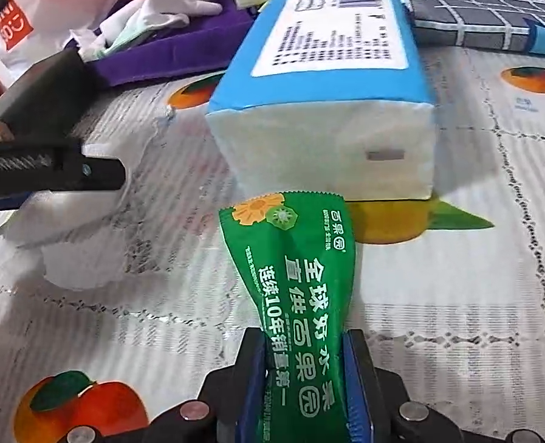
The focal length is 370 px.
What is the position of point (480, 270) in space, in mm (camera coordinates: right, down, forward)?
(81, 18, 129)

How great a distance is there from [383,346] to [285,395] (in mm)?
41

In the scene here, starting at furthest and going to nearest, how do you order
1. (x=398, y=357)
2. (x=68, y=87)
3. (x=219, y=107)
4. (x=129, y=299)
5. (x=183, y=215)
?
(x=68, y=87), (x=183, y=215), (x=129, y=299), (x=219, y=107), (x=398, y=357)

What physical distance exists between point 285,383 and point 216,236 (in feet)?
0.284

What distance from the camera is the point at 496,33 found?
218 mm

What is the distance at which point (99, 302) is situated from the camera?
16.6 cm

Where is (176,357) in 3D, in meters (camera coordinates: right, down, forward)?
(-0.039, 0.053, 0.139)

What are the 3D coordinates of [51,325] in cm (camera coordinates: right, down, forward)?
(-11.6, 5.1, 16.5)

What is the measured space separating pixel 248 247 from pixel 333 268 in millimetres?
32

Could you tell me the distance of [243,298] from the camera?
148 millimetres

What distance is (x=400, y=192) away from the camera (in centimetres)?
15.8

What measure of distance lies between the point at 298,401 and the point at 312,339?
0.068 feet

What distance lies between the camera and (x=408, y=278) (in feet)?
0.446

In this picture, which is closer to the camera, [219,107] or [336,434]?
[336,434]

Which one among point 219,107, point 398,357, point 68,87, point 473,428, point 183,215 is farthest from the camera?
point 68,87

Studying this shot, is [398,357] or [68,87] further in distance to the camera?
[68,87]

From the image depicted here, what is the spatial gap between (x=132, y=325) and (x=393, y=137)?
13.4 cm

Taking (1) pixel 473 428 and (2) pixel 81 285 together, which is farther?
(2) pixel 81 285

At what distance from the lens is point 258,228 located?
14.0cm

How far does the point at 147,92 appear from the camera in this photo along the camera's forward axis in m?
0.301

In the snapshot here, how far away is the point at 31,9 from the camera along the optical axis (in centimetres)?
38.1

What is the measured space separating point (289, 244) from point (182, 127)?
151mm

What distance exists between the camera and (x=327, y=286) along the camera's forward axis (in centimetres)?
12.7
